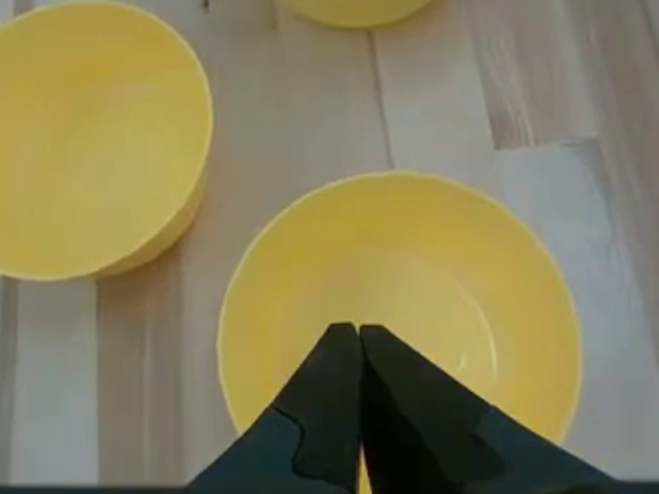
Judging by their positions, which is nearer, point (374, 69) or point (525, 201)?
point (525, 201)

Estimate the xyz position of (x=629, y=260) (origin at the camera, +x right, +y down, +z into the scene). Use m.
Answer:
(0.119, 0.005, 0.267)

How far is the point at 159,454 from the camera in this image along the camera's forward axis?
0.257 metres

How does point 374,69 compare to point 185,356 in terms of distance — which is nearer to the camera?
point 185,356

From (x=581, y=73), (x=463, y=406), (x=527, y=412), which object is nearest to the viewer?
(x=463, y=406)

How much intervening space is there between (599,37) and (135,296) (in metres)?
0.233

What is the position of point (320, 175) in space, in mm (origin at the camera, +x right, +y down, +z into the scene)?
(-4, -31, 285)

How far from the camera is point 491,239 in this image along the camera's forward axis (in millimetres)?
237

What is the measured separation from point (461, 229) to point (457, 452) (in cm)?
18.4

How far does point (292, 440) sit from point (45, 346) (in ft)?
0.779

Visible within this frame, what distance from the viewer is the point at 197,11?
312mm

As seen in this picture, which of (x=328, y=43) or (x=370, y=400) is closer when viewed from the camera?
(x=370, y=400)

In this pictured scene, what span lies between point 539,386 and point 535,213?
0.259 feet

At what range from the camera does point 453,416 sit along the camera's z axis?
0.240 feet

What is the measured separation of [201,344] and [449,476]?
21.7 cm

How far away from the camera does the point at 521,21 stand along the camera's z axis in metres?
0.299

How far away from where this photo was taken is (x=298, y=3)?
11.27 inches

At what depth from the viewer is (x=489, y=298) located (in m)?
0.255

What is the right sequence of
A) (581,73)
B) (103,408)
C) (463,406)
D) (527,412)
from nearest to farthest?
(463,406) → (527,412) → (103,408) → (581,73)

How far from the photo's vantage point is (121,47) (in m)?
0.277

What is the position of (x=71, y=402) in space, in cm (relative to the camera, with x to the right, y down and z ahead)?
(-10.7, 6.4, 26.4)

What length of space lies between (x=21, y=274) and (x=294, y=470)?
20.3cm

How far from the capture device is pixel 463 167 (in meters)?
0.282
